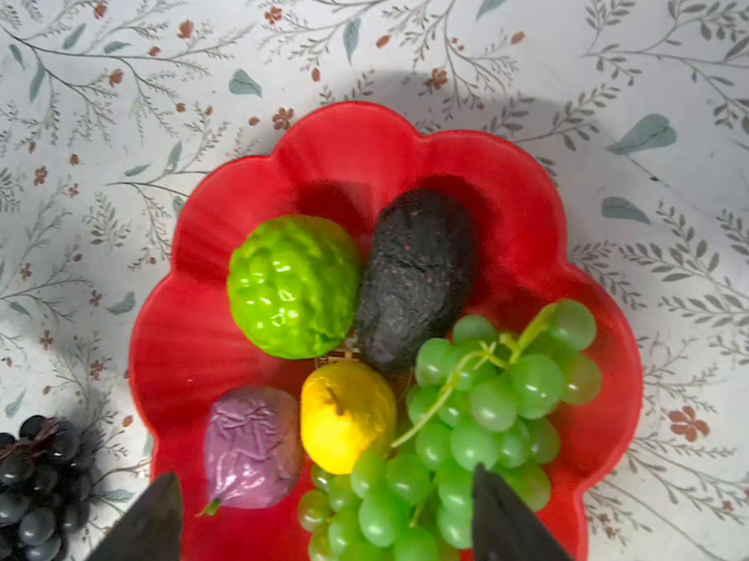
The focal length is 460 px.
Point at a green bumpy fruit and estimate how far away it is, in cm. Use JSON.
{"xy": [296, 267], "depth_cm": 22.2}
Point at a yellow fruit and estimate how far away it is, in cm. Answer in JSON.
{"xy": [346, 402], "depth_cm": 21.6}
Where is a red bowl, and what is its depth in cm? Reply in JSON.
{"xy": [351, 158], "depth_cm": 26.5}
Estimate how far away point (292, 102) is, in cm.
32.6
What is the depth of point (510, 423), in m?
0.17
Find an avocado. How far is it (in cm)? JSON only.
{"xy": [419, 273], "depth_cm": 21.5}
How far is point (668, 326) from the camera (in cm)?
22.3
